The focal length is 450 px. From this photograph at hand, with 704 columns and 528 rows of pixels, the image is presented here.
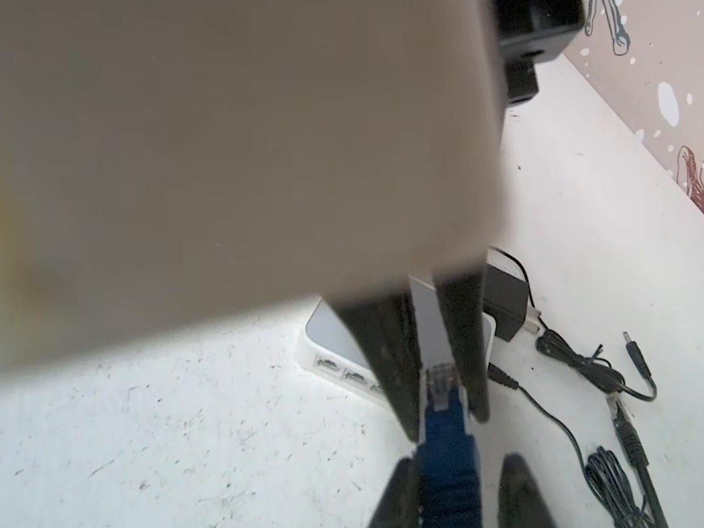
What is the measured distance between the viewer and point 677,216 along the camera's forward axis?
452 millimetres

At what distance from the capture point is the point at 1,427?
229 mm

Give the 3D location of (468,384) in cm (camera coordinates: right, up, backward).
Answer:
(2.8, -2.7, -10.8)

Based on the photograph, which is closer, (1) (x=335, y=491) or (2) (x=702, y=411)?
(1) (x=335, y=491)

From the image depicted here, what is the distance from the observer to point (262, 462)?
235 mm

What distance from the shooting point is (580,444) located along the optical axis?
0.876 feet

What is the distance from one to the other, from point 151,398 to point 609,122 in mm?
592

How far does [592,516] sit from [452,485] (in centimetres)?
20.8

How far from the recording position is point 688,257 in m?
0.409

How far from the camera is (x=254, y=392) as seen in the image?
9.99 inches

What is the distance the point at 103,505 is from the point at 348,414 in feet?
0.333

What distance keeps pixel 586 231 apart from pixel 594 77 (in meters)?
0.413

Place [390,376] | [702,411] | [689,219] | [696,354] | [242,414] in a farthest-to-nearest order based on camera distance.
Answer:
[689,219]
[696,354]
[702,411]
[242,414]
[390,376]

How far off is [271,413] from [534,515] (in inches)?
7.48

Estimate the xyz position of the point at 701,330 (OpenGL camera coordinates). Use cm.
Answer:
(30.9, -5.8, -35.0)

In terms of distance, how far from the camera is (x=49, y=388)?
0.240m

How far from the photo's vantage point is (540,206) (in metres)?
0.402

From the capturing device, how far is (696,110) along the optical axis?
20.03 inches

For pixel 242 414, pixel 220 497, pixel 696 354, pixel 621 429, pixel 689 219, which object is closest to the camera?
pixel 220 497

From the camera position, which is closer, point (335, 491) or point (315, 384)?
point (335, 491)

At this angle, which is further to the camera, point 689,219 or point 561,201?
point 689,219

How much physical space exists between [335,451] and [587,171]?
393 millimetres

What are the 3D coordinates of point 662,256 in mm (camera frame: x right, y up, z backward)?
(313, 4, -402)
